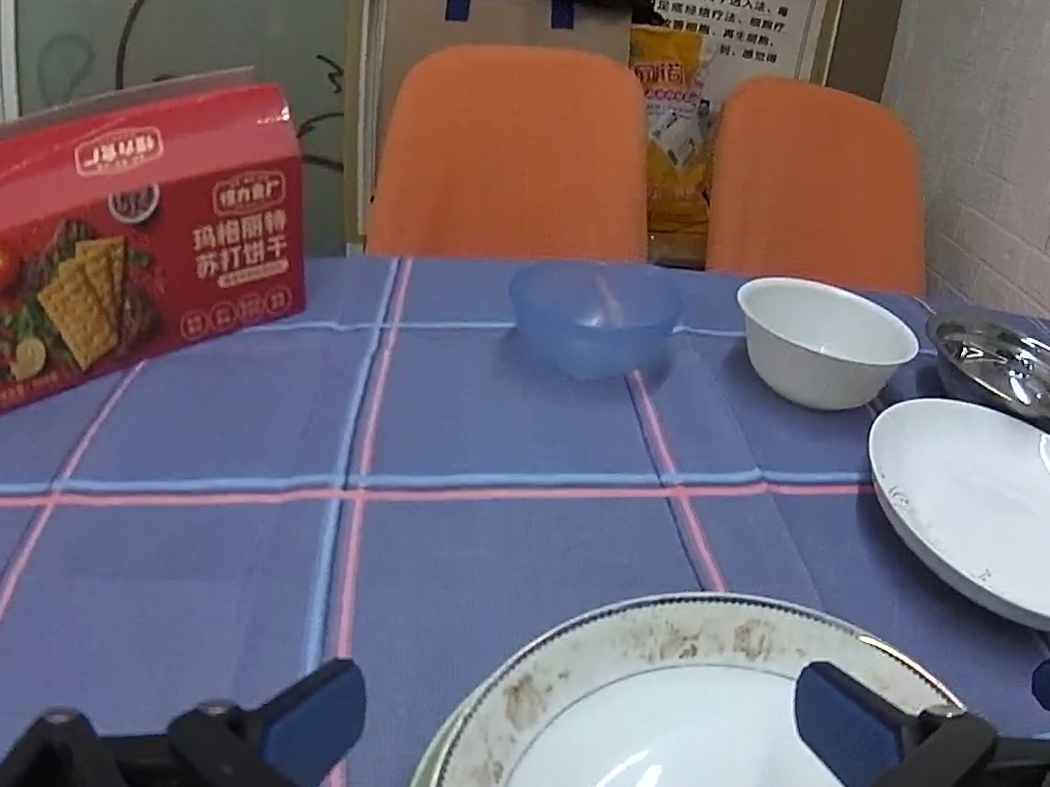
Hey, how wide's the blue plastic bowl at (x=619, y=333) (centimeters)? Answer in a sentence.
A gripper closing on the blue plastic bowl at (x=619, y=333) needs an opening of about 8.8 cm.
So how far is the blue plastic bowl at (x=619, y=333) from the plain white plate at (x=1011, y=517) (centimeters)? Answer in a sentence.
As the crow flies, the blue plastic bowl at (x=619, y=333) to the plain white plate at (x=1011, y=517) is 23.9 cm.
What is the distance between the camera and the stainless steel bowl at (x=1016, y=359) (centimeters)? Answer in a sentence.
The z-distance from the camera to the stainless steel bowl at (x=1016, y=359) is 45.4 cm.
